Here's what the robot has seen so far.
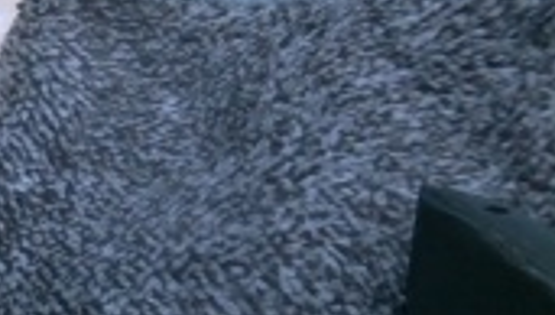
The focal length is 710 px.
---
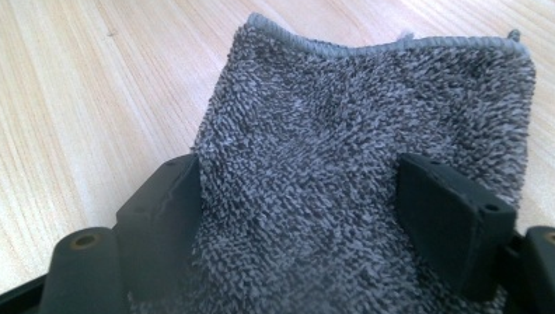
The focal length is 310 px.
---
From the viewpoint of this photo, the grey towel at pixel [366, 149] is 4 inches away.
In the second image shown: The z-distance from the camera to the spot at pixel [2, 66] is 6 inches.
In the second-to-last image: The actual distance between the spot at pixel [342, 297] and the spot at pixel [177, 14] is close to 2 inches.
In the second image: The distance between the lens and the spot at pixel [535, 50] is 6 inches.
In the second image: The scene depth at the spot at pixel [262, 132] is 4 inches.
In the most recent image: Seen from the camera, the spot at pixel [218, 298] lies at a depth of 3 inches.
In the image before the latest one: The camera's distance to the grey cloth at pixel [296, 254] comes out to 4 inches.
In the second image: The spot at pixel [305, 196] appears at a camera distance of 3 inches.
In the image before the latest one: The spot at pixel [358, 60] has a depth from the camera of 4 inches.
